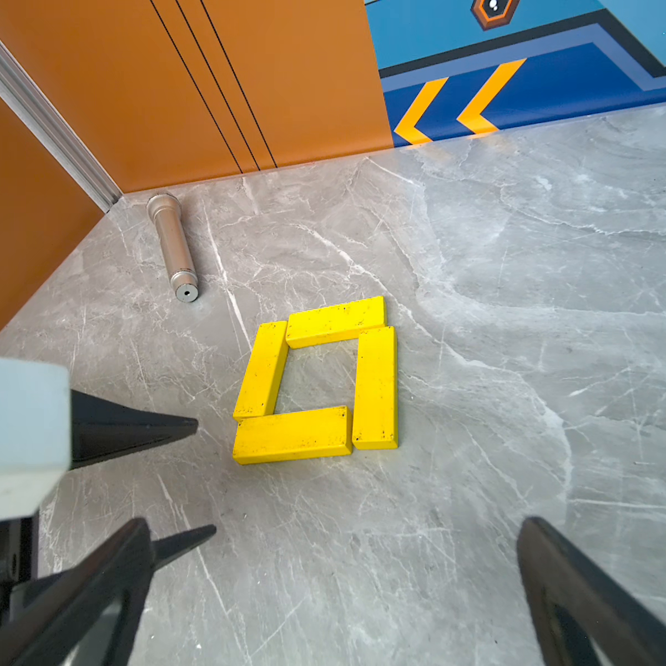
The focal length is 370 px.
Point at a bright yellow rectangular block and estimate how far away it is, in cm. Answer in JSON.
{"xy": [329, 324], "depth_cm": 32.8}
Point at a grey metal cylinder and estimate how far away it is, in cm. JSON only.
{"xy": [162, 206], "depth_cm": 53.8}
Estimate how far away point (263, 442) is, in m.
0.280
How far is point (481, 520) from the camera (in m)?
0.217
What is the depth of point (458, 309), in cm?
30.8
